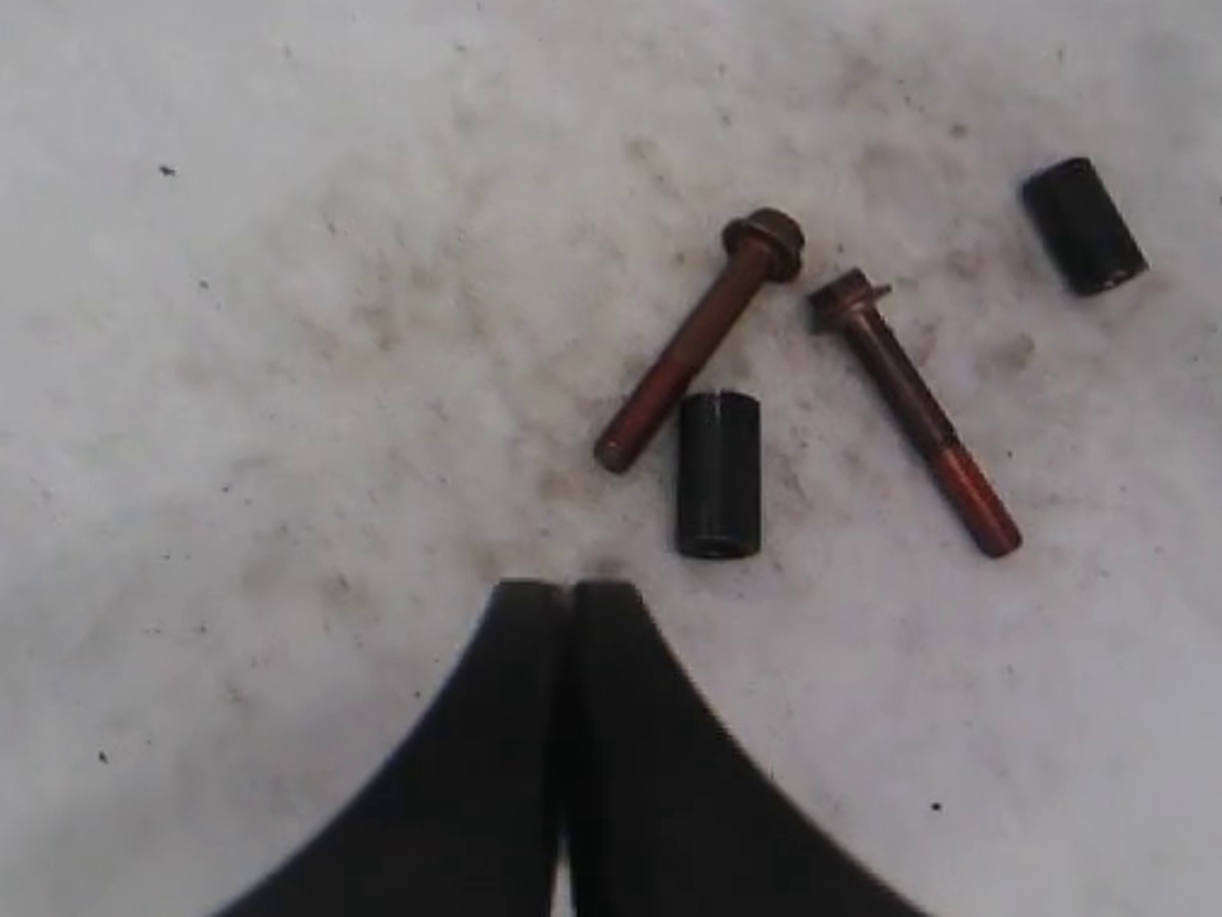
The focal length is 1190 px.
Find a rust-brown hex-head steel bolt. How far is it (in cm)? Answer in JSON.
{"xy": [842, 306], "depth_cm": 27.8}
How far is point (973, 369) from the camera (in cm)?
29.6
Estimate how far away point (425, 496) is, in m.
0.25
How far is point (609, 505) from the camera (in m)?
0.26
